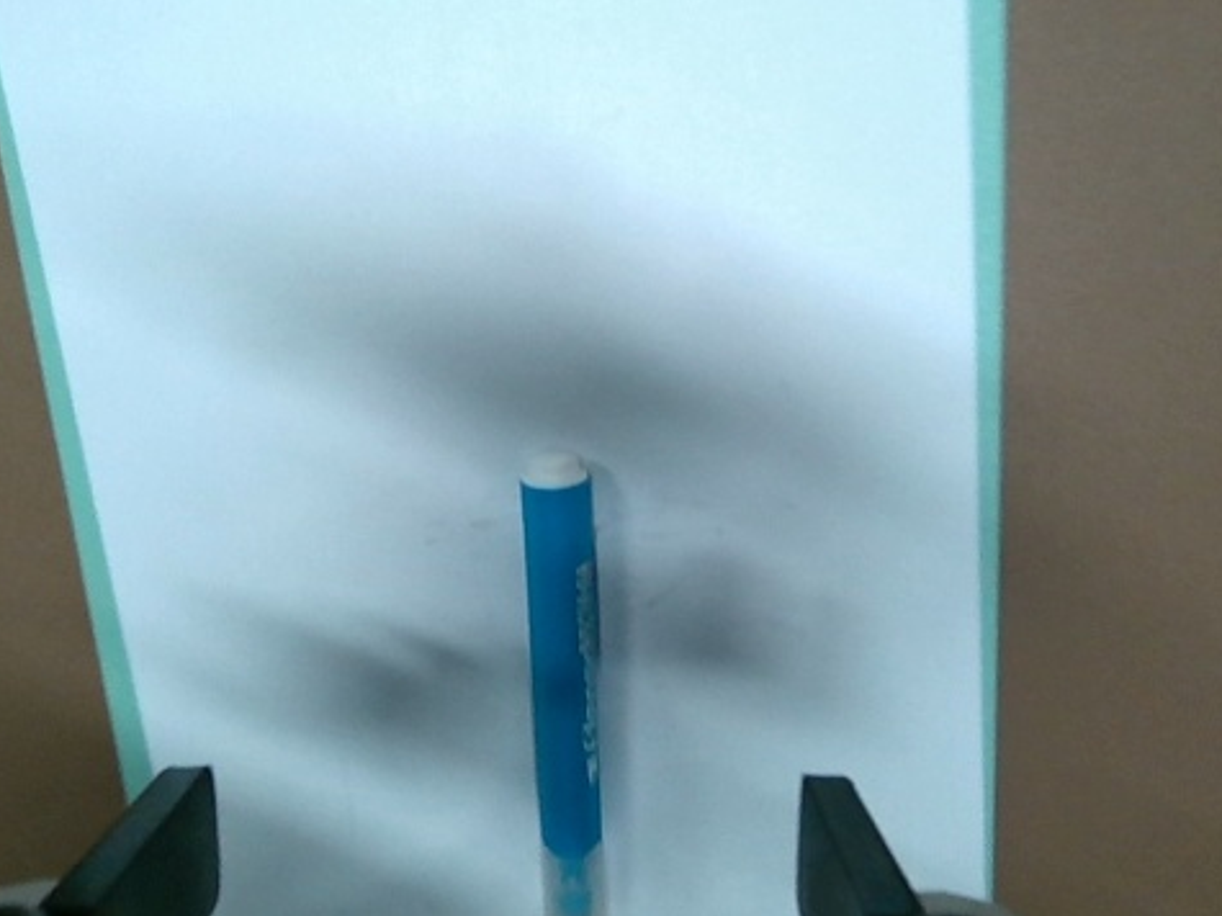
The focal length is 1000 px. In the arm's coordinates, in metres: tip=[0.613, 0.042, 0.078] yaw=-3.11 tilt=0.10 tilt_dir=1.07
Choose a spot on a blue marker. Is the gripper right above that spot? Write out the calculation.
Blue marker: pixel (564, 690)
Going straight down, the gripper lands at: (546, 636)
Gap right in the picture ≈ 0.004 m
Gap up in the picture ≈ -0.014 m
Picture right, in the arm's axes = (cos(yaw), sin(yaw)) = (cos(-3.11), sin(-3.11)) = (-1.000, -0.032)
Picture up, in the arm's axes = (-sin(yaw), cos(yaw)) = (0.032, -1.000)
Move = gap right · picture right + gap up · picture up = 0.004 · (-1.000, -0.032) + (-0.014) · (0.032, -1.000) = (-0.004, 0.014) m
Target = tip + move = (0.613, 0.042) + (-0.004, 0.014) = (0.609, 0.056) m
Length of the move = √((-0.004)² + 0.014²) = 0.015 m
Lined up (within 0.02 m)? 0.015 < 0.02, so yes
